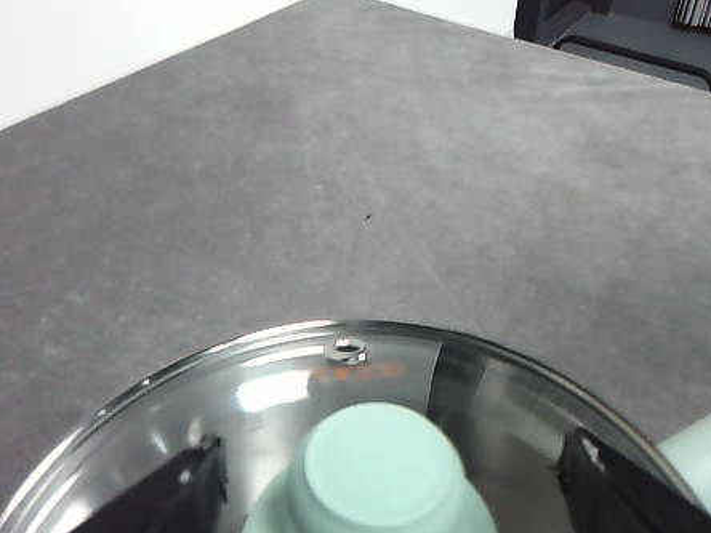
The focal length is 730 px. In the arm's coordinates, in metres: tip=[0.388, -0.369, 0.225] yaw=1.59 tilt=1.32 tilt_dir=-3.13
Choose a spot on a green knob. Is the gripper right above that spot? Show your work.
Green knob: at (372, 528)
Where the gripper would land: (402, 464)
Error right in the picture: about -0.005 m
Error up in the picture: about -0.012 m
Picture right, in the arm's axes = (cos(yaw), sin(yaw)) = (cos(1.59), sin(1.59)) = (-0.019, 1.000)
Picture up, in the arm's axes = (-sin(yaw), cos(yaw)) = (-1.000, -0.019)
Move = error right * picture right + error up * picture up = -0.005 * (-0.019, 1.000) + (-0.012) * (-1.000, -0.019) = (0.012, -0.005) m
New position = tip + move = (0.388, -0.369) + (0.012, -0.005) = (0.400, -0.374) m
Distance to move = sqrt(0.012^2 + (-0.005)^2) = 0.013 m
Lined up (within 0.02 m)? 0.013 < 0.02, so yes
